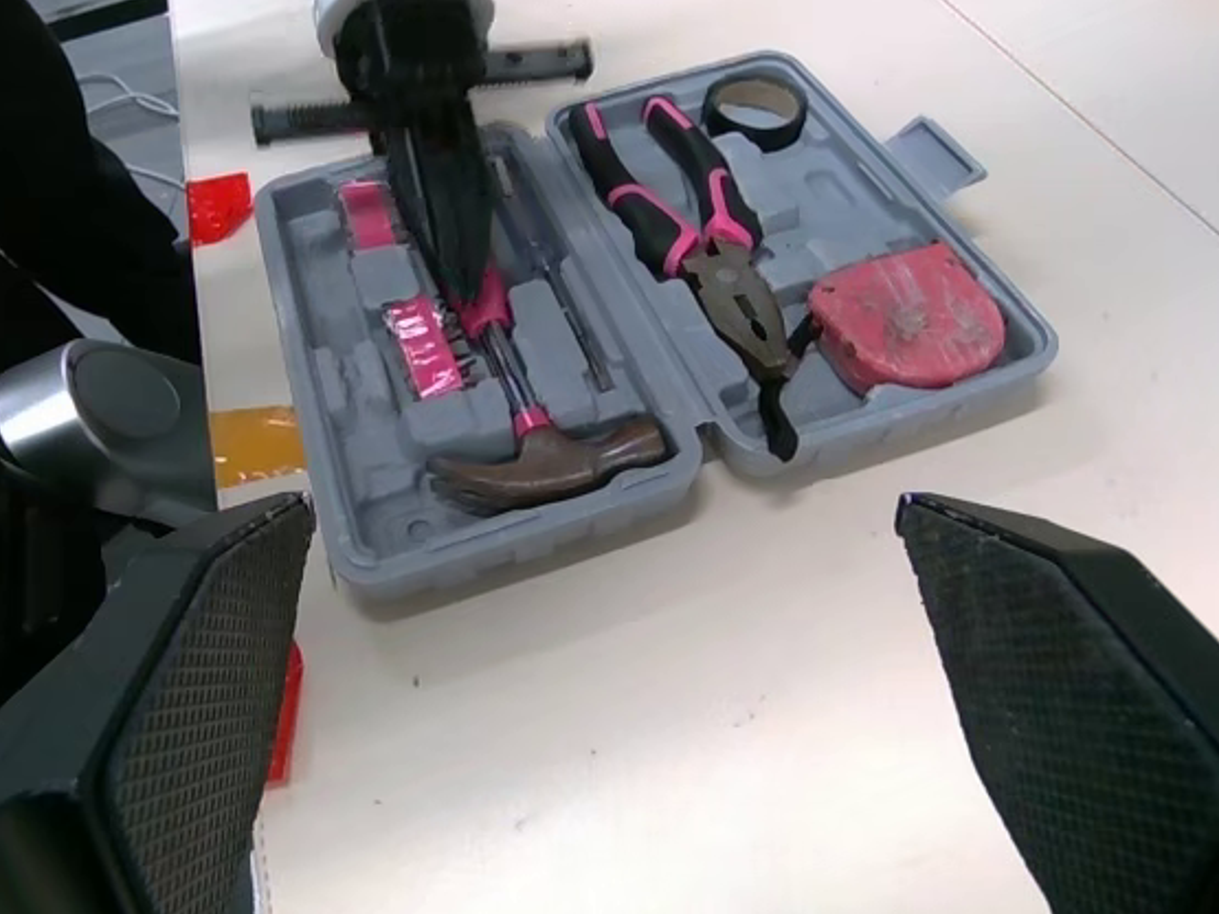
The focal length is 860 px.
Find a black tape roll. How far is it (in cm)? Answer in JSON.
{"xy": [774, 93], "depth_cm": 37.2}
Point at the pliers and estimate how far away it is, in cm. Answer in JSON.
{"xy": [710, 255], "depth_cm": 32.1}
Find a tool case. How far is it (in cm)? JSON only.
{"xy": [842, 201], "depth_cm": 33.2}
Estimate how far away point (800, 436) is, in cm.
26.2
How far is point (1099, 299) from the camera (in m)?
0.305
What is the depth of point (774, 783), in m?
0.221
